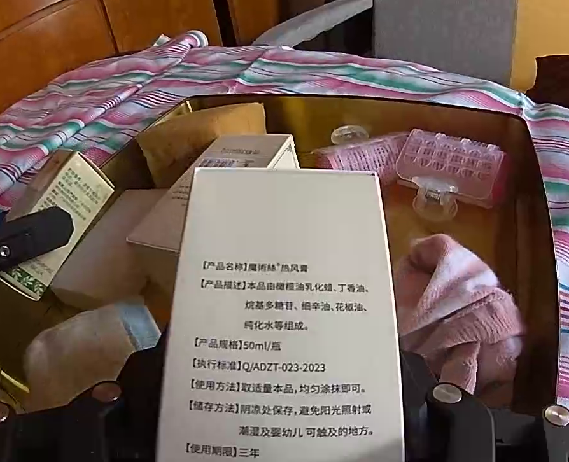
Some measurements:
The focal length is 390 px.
Looking at this photo, what's the depth of point (84, 396)? -> 7.4 centimetres or so.
Quick one: point (333, 282) or point (192, 449), which is farther out from the camera? -> Probably point (333, 282).
Which is at a greater distance from the camera, point (206, 147) or point (79, 194)? -> That would be point (206, 147).
How far into the scene is point (448, 139), counting from the camera? -> Maybe 22.6 centimetres.
need distance point (192, 449) to point (206, 147) -> Close to 20.4 centimetres.
How far is point (516, 220) from me, looking through this camera? -> It's 19.9 centimetres away.
